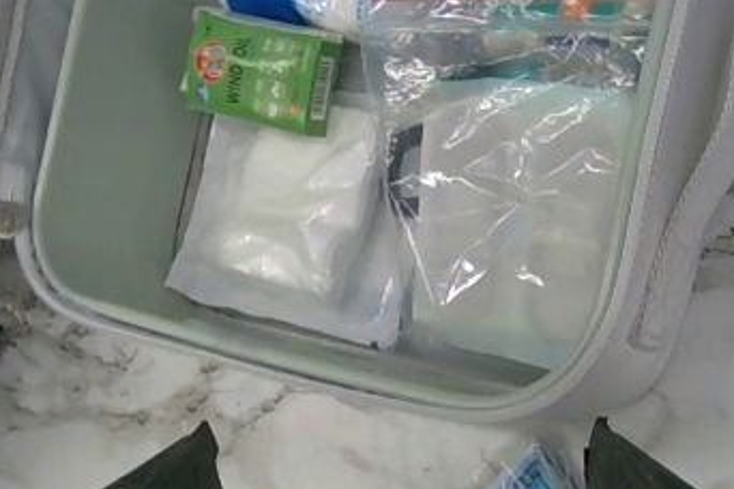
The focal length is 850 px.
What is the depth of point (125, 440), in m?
0.385
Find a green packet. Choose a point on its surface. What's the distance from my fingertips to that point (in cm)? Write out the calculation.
Where the fingertips would meet: at (400, 455), depth ≈ 14.9 cm
Green packet: at (260, 71), depth ≈ 30.8 cm
Forward = object depth − fingertip depth = 30.8 − 14.9 = 15.9 cm
Right of the fingertips ≈ -5.8 cm
Down from the fingertips ≈ -11.9 cm
Distance = √(forward² + right² + down²) = √(15.9² + (-5.8)² + (-11.9)²) = 20.7 cm
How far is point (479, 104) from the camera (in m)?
0.245
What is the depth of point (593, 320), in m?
0.206
